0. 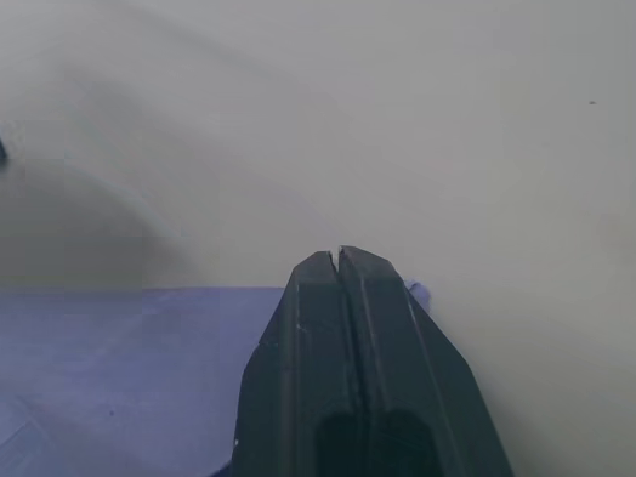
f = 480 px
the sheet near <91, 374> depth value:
9 cm
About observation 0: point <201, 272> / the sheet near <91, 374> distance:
3 cm
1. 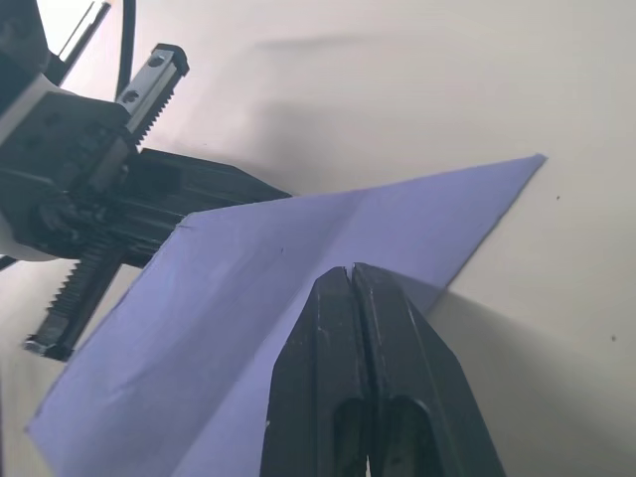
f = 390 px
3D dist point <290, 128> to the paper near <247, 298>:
8 cm
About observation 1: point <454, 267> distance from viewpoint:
9 cm
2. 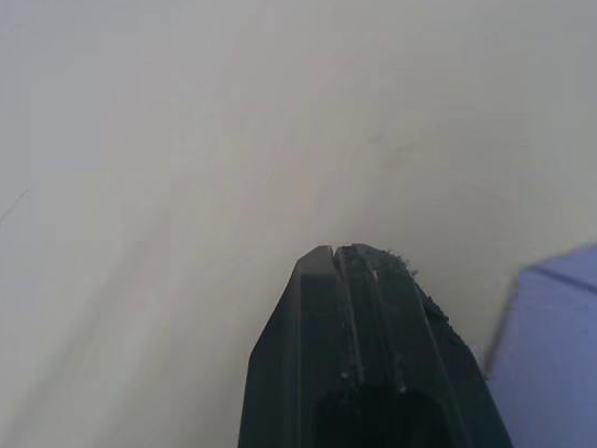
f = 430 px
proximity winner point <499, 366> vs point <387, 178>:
point <499, 366>
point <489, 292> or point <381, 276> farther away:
point <489, 292>
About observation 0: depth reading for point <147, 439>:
8 cm
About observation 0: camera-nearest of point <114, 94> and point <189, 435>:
point <189, 435>
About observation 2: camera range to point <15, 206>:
17 cm
